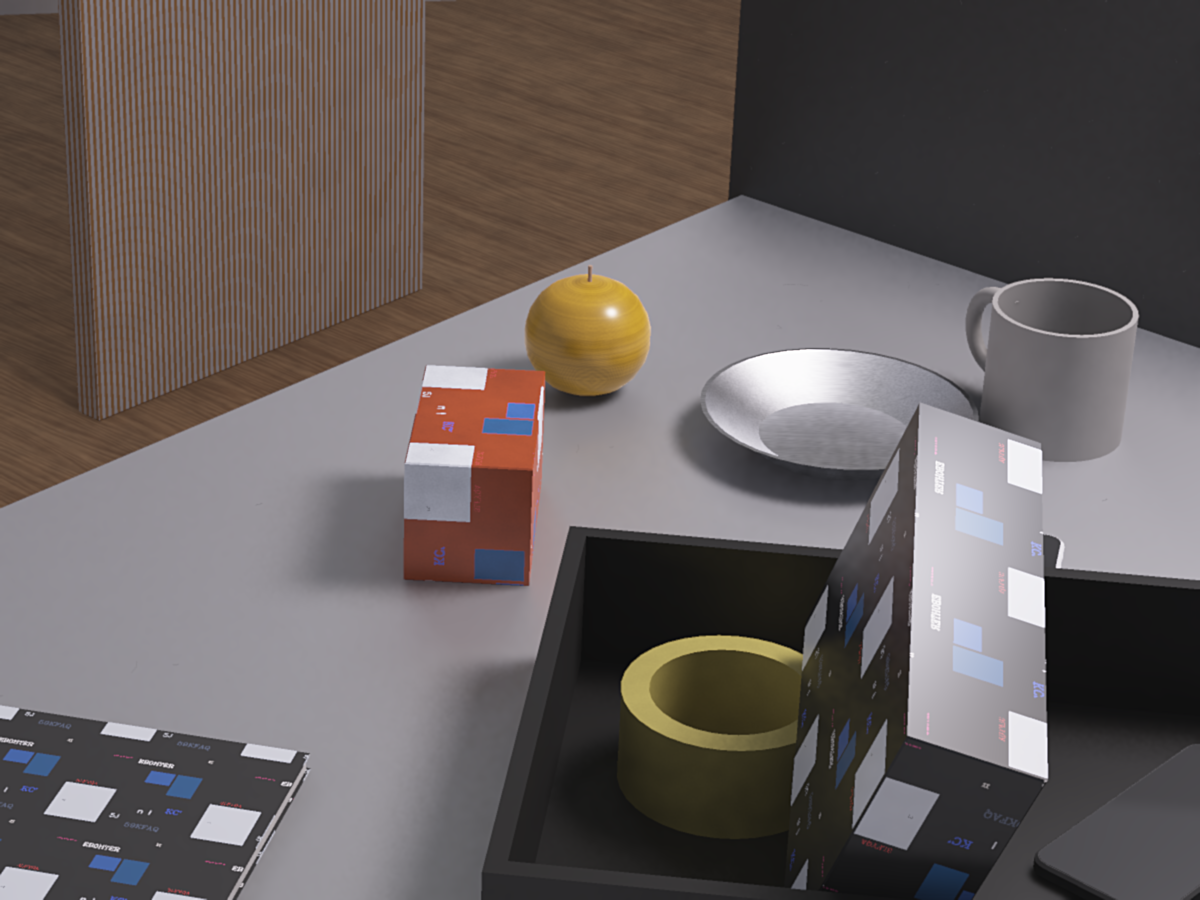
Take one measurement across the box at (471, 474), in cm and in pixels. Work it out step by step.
True size: about 7.6 cm
Endpoints: (404, 472), (541, 478)
Size in the image = sqrt((541 - 404)^2 + (478 - 472)^2) = 137 px
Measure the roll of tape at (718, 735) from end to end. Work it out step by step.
True size: about 8.5 cm
Endpoints: (619, 728), (795, 742)
Size in the image = sqrt((795 - 619)^2 + (742 - 728)^2) = 177 px
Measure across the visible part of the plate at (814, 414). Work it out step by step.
True size: about 16.2 cm
Endpoints: (705, 414), (977, 414)
Size in the image = 977 - 705 = 272 px
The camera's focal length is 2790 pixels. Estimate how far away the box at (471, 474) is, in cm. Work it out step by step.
Depth = focal length * true size / size in the image = 2790 * 7.6 / 137 = 154.8 cm
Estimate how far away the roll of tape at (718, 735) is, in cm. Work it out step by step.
Depth = focal length * true size / size in the image = 2790 * 8.5 / 177 = 134.0 cm
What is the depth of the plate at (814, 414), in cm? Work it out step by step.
Depth = focal length * true size / size in the image = 2790 * 16.2 / 272 = 166.2 cm
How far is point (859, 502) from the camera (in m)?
1.593
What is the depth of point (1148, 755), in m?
1.360
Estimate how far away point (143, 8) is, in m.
3.168
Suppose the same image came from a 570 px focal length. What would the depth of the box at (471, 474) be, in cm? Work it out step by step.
Depth = focal length * true size / size in the image = 570 * 7.6 / 137 = 31.6 cm
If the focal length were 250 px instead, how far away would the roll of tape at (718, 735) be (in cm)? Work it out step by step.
Depth = focal length * true size / size in the image = 250 * 8.5 / 177 = 12.0 cm
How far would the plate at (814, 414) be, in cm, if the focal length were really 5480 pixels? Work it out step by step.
Depth = focal length * true size / size in the image = 5480 * 16.2 / 272 = 326.4 cm
